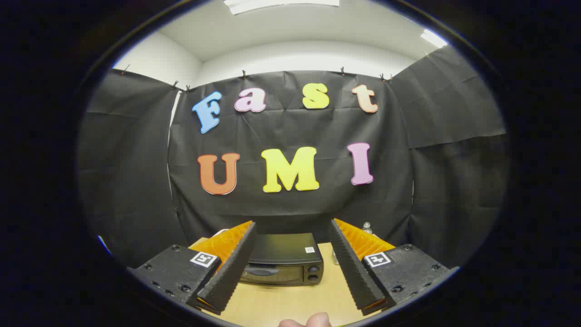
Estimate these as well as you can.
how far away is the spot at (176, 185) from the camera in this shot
approx. 835 mm
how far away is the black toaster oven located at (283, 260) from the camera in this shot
approx. 389 mm
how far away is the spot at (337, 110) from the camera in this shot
approx. 972 mm
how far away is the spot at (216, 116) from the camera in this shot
approx. 950 mm
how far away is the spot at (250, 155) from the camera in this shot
approx. 931 mm
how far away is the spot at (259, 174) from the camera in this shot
approx. 920 mm
